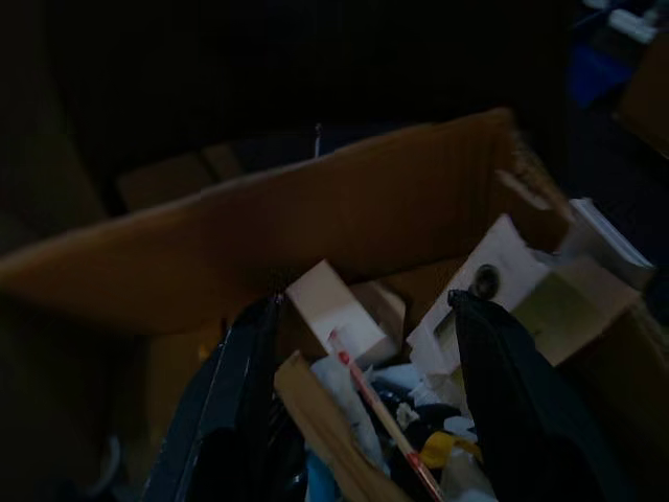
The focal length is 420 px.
What's the range from the camera to the flat white card packet located at x=492, y=288? Answer in a sentence.
Answer: The flat white card packet located at x=492, y=288 is at a depth of 0.28 metres.
If I drew a straight line from pixel x=202, y=256 to the flat white card packet located at x=492, y=288, how long would it be? Answer in a sentence.
Answer: Measured point to point, pixel x=202, y=256 and the flat white card packet located at x=492, y=288 are 0.24 metres apart.
Work out whether the thin red-tipped stick located at x=385, y=415 or the small white carton located at x=331, y=310 is the more distant one. Answer in a sentence.
Answer: Measured from the camera, the farther of the thin red-tipped stick located at x=385, y=415 and the small white carton located at x=331, y=310 is the small white carton.
